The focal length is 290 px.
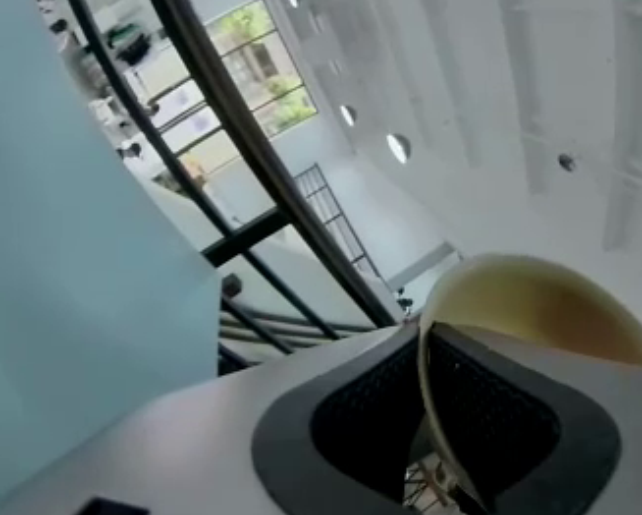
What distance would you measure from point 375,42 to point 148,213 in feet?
19.322

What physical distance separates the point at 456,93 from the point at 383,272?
10.377ft

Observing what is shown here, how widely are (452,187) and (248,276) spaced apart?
3749mm

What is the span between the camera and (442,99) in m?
4.244

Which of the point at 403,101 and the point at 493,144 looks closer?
the point at 493,144

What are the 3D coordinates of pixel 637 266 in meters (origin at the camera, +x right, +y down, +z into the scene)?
(3.646, 0.384, 2.312)

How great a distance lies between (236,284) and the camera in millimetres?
2888

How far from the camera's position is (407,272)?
4549 millimetres

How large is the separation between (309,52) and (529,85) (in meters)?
5.260

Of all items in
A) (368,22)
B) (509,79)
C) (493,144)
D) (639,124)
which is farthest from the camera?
(368,22)

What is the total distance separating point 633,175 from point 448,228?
9.351 feet

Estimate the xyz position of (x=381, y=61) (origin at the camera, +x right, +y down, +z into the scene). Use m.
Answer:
(1.020, -3.867, 5.008)

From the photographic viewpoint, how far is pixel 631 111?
1451 millimetres

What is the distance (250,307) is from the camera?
314.2 centimetres

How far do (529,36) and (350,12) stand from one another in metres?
4.023

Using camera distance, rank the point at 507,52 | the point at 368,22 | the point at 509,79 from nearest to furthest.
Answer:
the point at 507,52, the point at 509,79, the point at 368,22

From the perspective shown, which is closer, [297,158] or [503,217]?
[503,217]

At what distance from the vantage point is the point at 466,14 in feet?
8.488

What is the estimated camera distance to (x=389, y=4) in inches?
146.69

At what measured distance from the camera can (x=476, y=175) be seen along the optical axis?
4580mm

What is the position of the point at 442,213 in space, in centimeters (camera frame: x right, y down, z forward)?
(200.2, -69.0, 464.4)

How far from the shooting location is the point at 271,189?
83.2 centimetres

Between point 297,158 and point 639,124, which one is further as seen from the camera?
point 297,158
